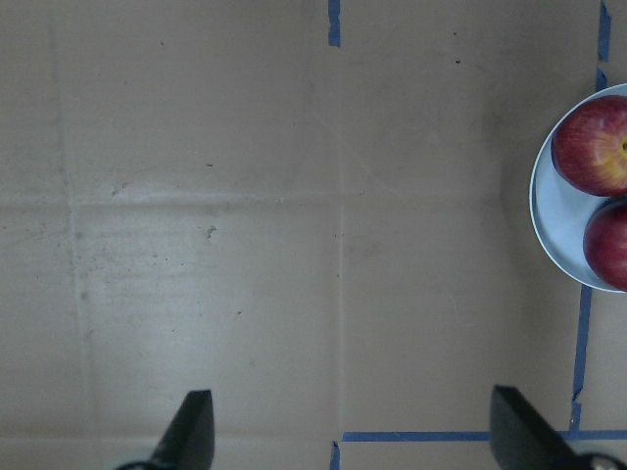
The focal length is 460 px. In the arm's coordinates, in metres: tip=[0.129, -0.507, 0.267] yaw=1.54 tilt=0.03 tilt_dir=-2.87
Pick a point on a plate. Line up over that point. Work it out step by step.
Plate: at (549, 226)
Spot straight below the gripper: (333, 275)
Error right in the image ≈ 0.195 m
Error up in the image ≈ 0.042 m
Image right, in the arm's axes = (cos(yaw), sin(yaw)) = (cos(1.54), sin(1.54)) = (0.031, 1.000)
Image up, in the arm's axes = (-sin(yaw), cos(yaw)) = (-1.000, 0.031)
Move = error right × image right + error up × image up = 0.195 × (0.031, 1.000) + 0.042 × (-1.000, 0.031) = (-0.036, 0.196) m
Target = tip + move = (0.129, -0.507) + (-0.036, 0.196) = (0.093, -0.311) m
Length of the move = √((-0.036)² + 0.196²) = 0.199 m
Lined up before the move (within 0.02 m)? 0.199 ≥ 0.02, so no
